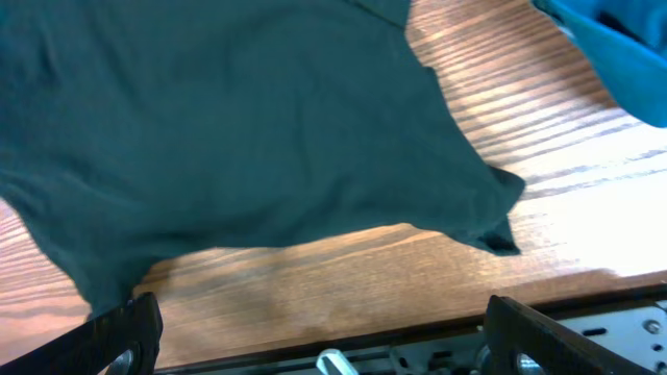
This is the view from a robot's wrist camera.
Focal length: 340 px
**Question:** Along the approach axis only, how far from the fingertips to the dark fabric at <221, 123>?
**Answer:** 21.6 cm

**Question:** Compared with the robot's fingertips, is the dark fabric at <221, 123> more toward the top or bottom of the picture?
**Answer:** top

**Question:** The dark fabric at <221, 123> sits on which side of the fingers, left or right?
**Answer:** left

